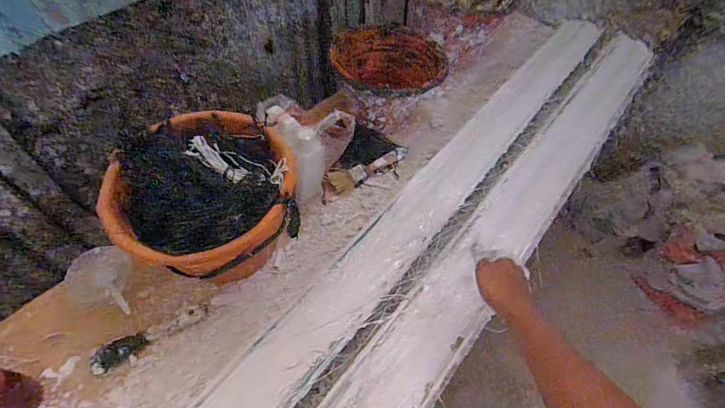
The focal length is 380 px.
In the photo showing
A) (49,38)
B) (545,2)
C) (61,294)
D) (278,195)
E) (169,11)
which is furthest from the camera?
(545,2)

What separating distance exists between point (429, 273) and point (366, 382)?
21.0 cm

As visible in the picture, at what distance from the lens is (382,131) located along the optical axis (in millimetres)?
867

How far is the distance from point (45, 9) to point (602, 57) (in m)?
1.414

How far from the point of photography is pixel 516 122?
2.987 ft

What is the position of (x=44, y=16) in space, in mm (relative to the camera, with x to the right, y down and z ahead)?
(-674, -397, 800)

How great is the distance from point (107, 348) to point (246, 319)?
22.8 cm

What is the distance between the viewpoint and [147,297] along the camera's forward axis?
2.116ft

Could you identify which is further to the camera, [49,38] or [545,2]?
[545,2]

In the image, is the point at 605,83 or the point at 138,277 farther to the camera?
the point at 605,83

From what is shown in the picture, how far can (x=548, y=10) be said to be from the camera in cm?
139.2

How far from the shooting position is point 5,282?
100.9 cm

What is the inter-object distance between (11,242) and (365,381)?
1.016m

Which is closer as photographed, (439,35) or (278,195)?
(278,195)

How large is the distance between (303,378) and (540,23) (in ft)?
4.207

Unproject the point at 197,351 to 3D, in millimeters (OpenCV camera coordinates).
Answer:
(-261, 233, 597)

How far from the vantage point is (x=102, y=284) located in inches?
24.78

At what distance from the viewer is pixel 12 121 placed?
847mm

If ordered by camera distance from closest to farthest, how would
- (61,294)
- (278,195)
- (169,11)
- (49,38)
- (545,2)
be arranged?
1. (278,195)
2. (61,294)
3. (49,38)
4. (169,11)
5. (545,2)

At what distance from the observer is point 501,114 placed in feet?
2.977

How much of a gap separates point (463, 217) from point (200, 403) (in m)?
0.547

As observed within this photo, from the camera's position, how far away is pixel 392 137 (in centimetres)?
87.1

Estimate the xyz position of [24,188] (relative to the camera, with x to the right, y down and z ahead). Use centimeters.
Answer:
(-83.6, -3.8, 93.5)
